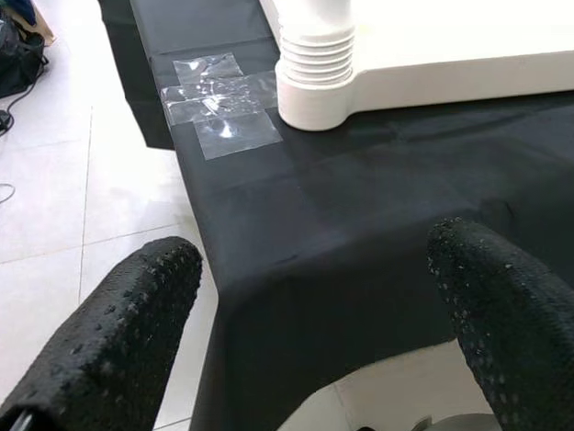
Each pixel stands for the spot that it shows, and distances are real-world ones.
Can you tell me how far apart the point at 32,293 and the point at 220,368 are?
98.3cm

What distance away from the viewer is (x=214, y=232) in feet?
0.70

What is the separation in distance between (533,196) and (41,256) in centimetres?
118.4

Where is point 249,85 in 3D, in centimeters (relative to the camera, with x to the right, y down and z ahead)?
(-3.2, -10.9, 31.3)

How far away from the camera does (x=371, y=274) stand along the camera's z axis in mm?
208

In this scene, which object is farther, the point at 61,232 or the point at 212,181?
the point at 61,232

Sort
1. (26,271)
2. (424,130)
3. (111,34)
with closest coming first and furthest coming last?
(424,130)
(111,34)
(26,271)

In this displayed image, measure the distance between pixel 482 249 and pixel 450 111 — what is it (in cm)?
23.1

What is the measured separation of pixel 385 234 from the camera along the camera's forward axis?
7.90 inches

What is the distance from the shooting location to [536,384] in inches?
2.48

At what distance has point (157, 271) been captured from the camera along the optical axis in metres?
0.08

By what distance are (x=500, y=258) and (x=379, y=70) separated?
8.24 inches

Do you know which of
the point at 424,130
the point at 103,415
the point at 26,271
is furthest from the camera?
the point at 26,271

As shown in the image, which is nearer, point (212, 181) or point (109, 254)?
point (212, 181)

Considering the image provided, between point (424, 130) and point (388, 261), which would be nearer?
point (388, 261)

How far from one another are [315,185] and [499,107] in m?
0.17

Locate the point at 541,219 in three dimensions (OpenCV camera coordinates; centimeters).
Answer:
(15.2, 0.2, 22.0)

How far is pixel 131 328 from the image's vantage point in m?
0.06

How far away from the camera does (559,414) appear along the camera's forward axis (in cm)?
6.0

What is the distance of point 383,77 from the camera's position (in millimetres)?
257

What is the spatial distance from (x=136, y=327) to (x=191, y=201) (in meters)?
0.18

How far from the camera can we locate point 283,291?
19.5cm

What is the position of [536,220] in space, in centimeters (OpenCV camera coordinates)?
(14.9, 0.3, 22.0)
